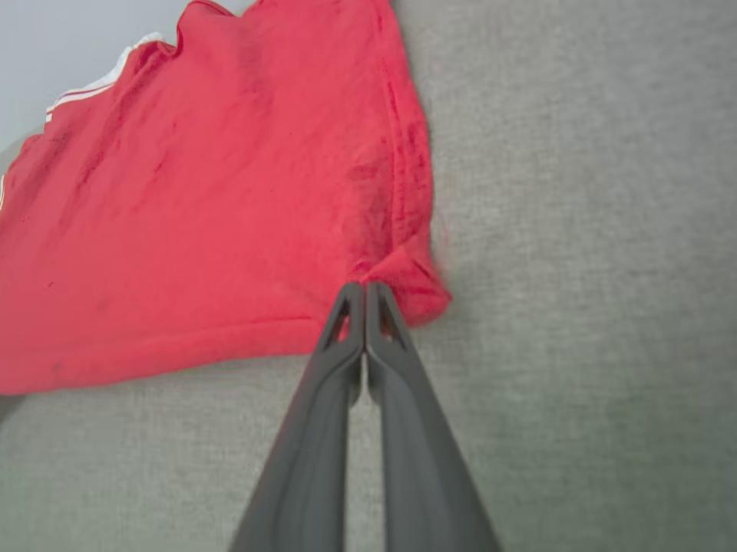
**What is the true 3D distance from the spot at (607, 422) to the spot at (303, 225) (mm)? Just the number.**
132

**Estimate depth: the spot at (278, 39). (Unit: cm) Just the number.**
25.5

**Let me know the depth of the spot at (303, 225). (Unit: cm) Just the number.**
16.7

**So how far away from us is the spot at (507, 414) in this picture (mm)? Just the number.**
123

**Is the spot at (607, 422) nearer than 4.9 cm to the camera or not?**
No

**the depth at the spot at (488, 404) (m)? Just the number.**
0.125

